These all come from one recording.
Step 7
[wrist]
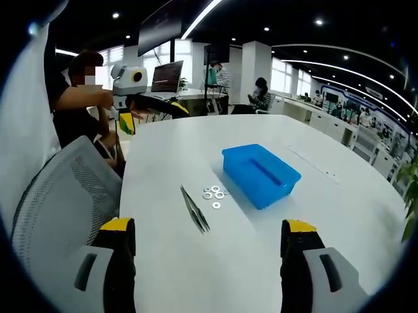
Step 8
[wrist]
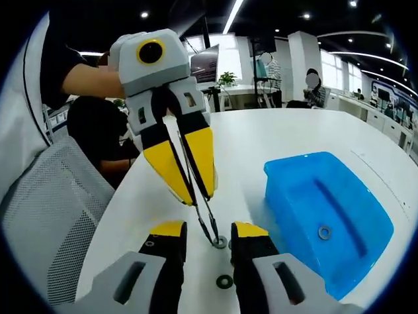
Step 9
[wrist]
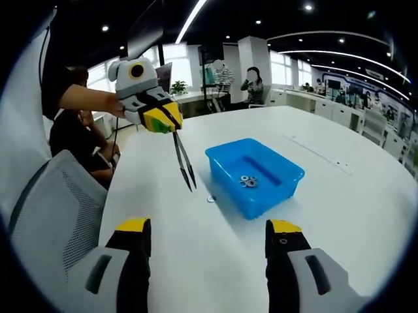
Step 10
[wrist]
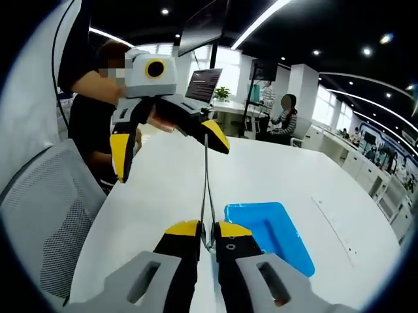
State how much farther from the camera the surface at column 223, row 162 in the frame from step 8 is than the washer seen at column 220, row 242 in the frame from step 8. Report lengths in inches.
5.3
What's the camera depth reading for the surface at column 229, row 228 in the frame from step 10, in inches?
3.7
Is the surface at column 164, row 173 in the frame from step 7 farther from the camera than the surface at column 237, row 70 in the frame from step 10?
No.
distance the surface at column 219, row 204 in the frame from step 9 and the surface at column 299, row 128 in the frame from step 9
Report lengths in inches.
20.6
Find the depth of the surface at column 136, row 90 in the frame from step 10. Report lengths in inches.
6.0
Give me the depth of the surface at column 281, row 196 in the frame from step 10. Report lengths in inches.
13.5
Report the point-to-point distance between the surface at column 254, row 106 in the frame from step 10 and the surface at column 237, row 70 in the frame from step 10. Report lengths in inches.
99.0
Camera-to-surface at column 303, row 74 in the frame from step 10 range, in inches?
106.6
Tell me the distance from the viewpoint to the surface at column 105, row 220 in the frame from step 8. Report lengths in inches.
6.3
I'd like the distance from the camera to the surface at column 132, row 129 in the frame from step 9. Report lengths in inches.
137.3
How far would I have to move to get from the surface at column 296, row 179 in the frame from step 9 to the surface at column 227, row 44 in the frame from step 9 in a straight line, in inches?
203.7
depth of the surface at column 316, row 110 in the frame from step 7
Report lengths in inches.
80.5
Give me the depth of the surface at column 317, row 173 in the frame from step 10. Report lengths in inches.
19.6
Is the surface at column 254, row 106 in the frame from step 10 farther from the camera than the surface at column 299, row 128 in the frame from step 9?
Yes.
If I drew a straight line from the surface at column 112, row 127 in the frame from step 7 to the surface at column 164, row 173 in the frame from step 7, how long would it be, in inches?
145.0
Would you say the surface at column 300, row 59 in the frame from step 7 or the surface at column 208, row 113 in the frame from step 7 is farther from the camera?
surface at column 300, row 59 in the frame from step 7
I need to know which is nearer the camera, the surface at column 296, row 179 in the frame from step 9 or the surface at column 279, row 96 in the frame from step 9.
surface at column 296, row 179 in the frame from step 9
